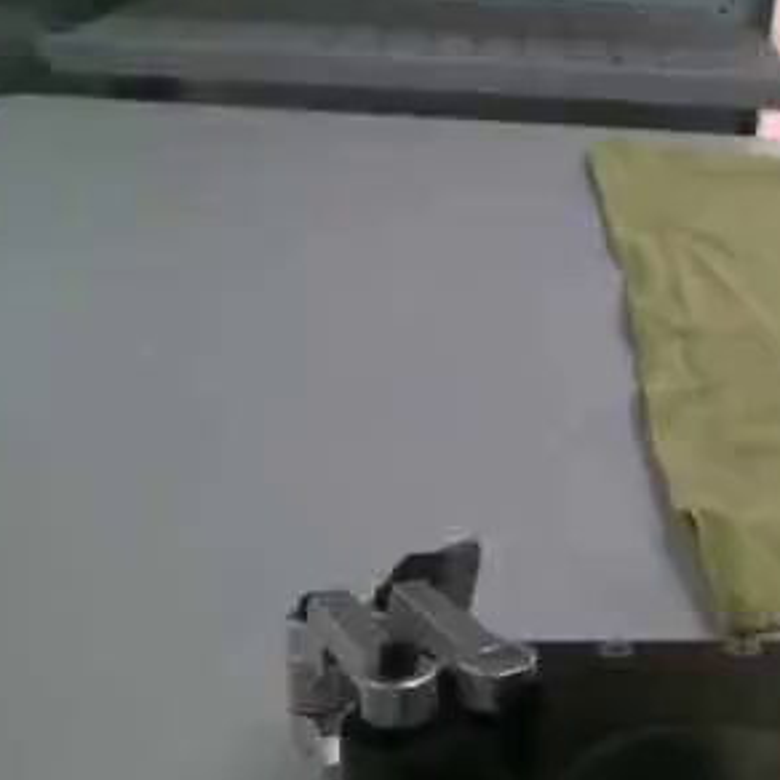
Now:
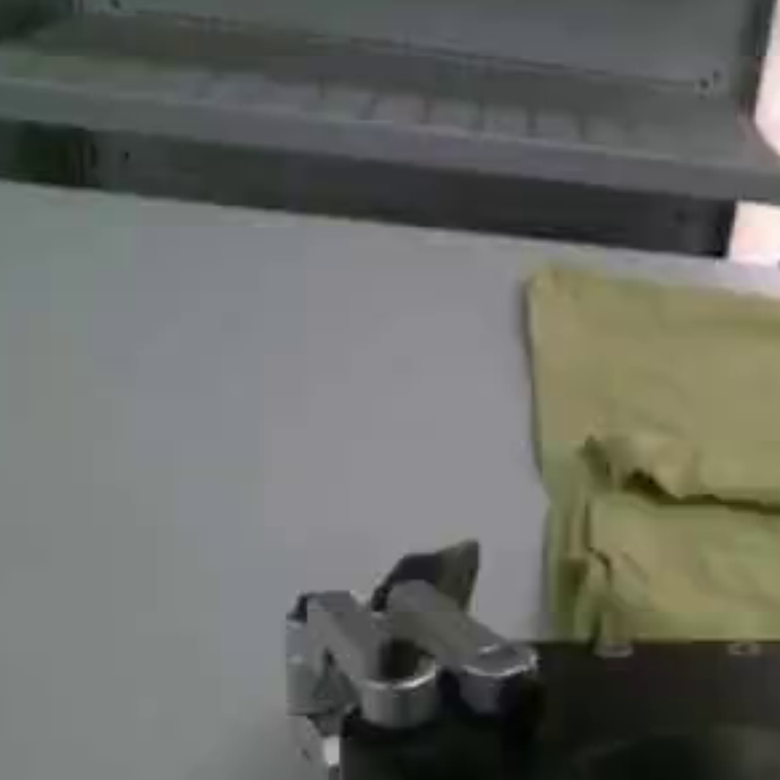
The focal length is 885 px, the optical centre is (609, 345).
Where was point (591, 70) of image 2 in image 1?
[619, 4]
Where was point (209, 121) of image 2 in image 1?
[295, 66]
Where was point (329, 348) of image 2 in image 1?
[456, 194]
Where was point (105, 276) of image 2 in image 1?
[285, 158]
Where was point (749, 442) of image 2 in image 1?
[762, 239]
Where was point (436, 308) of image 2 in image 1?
[526, 170]
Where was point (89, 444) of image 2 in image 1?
[317, 247]
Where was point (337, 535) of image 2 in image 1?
[490, 287]
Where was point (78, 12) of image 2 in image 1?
out of view
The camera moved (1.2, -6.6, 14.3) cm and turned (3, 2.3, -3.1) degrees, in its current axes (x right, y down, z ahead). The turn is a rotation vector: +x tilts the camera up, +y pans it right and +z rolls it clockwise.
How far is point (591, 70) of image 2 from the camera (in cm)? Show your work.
Match in image 1: (619, 4)
Lens distortion: small
Without the rotation = (619, 4) rotated by (-3, -2.3, 3.1) degrees = (600, 56)
Shift in y = 56 - 70 = -14 px
Pixels from centre = 56 - 345 = -289 px
Depth = (focal length * move down - pixels from centre * move ahead) / shift = (885 * (-6.6) - (-289) * 14.3) / (-14) = (-5841 - (-4132.7)) / (-14) = -1708.3 / (-14) = 122.0 cm
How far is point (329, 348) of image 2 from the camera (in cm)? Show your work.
Match in image 1: (456, 194)
Lens distortion: small
Without the rotation = (456, 194) rotated by (-3, -2.3, 3.1) degrees = (428, 231)
Shift in y = 231 - 348 = -117 px
Pixels from centre = 231 - 345 = -114 px
Depth = (focal length * move down - pixels from centre * move ahead) / shift = (885 * (-6.6) - (-114) * 14.3) / (-117) = (-5841 - (-1630.2)) / (-117) = -4210.8 / (-117) = 36.0 cm
